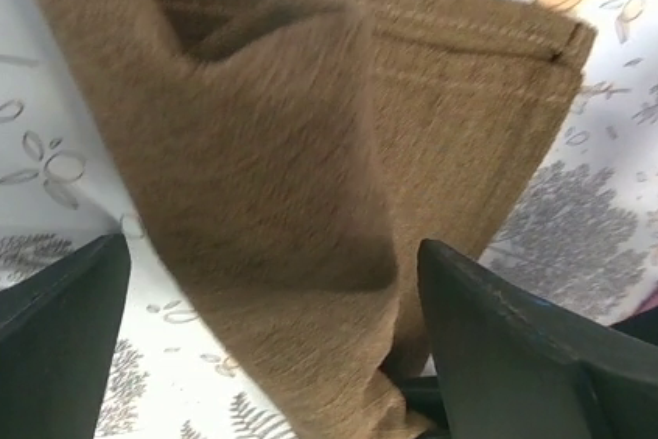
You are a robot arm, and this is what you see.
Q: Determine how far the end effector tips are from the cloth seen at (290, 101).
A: 4.7 centimeters
